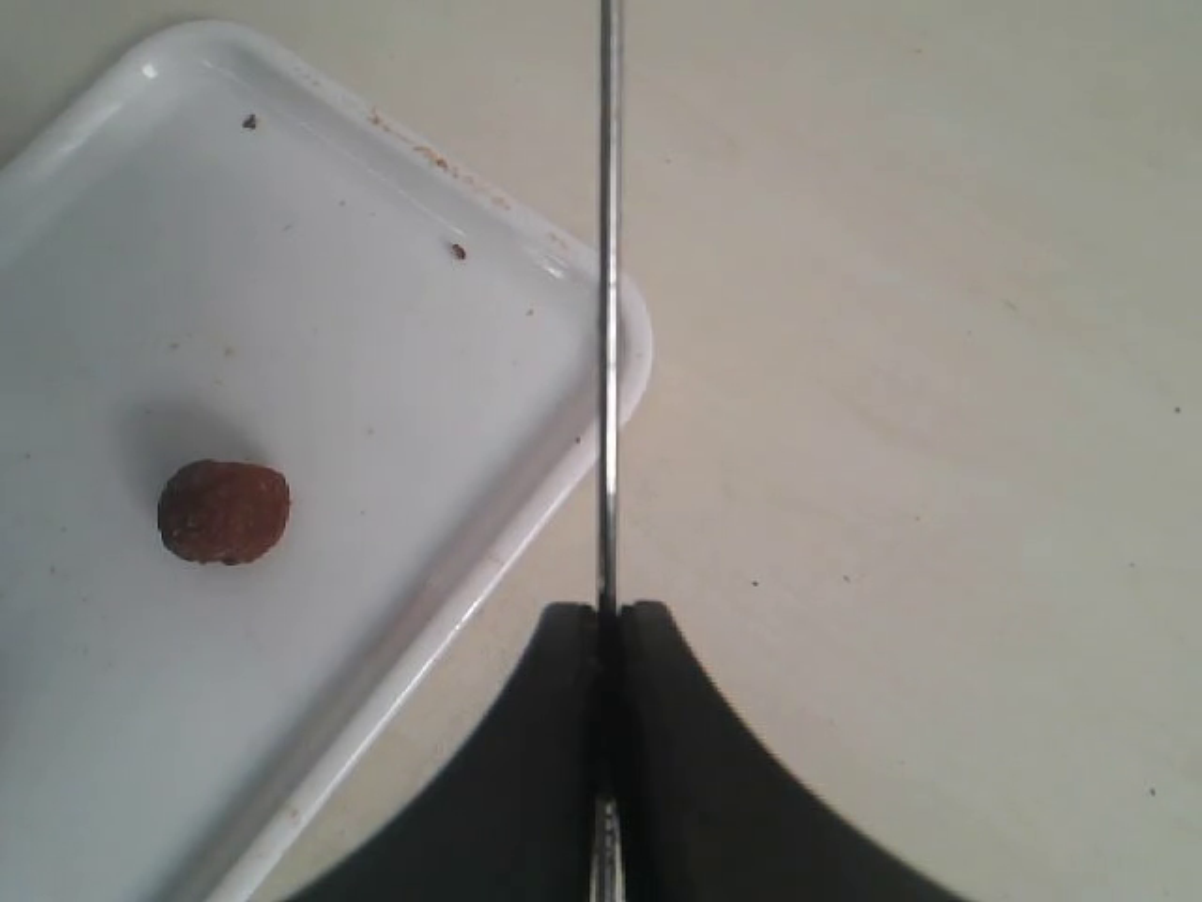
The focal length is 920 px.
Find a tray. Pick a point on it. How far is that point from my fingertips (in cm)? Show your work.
Where the fingertips would meet: pixel (610, 674), depth ≈ 12.0 cm
Tray: pixel (231, 282), depth ≈ 25.6 cm
Forward = object depth − fingertip depth = 25.6 − 12.0 = 13.6 cm
Right of the fingertips ≈ -10.2 cm
Down from the fingertips ≈ -7.0 cm
Straight-line distance = √(forward² + right² + down²) = √(13.6² + (-10.2)² + (-7.0)²) = 18.4 cm
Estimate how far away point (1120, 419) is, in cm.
21.8
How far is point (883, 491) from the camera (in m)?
0.22
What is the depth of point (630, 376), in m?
0.23
